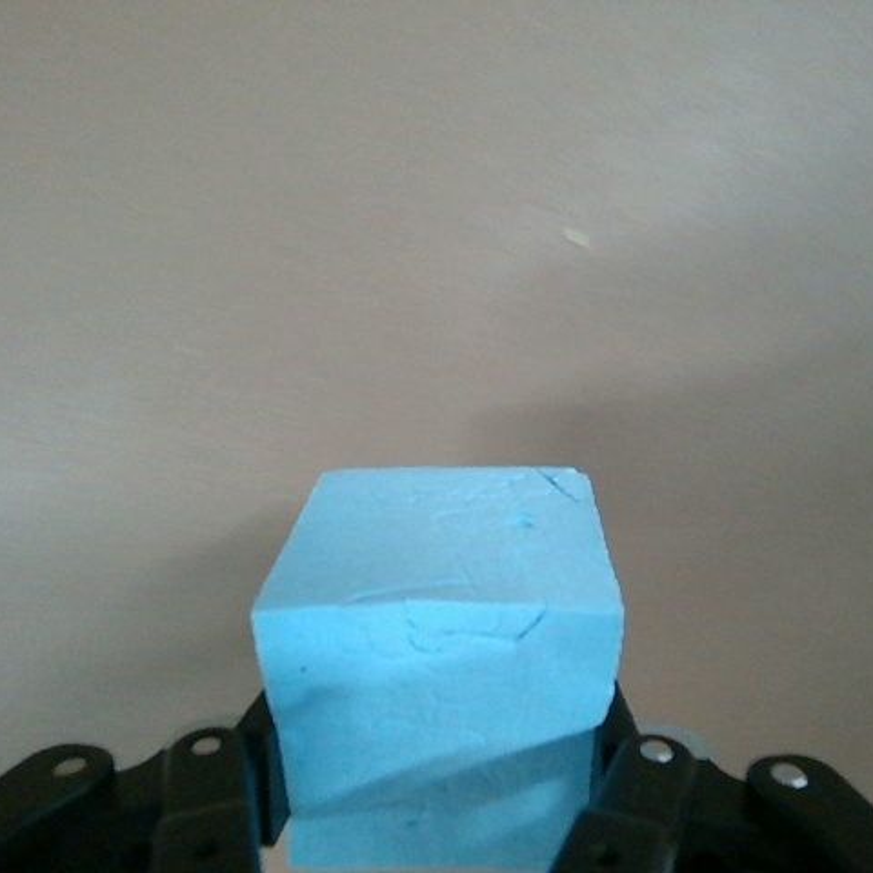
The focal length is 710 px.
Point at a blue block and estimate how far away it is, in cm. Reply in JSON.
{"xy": [437, 613], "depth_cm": 11.7}
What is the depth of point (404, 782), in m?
0.127
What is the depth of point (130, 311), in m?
0.246
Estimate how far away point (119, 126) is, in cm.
24.0
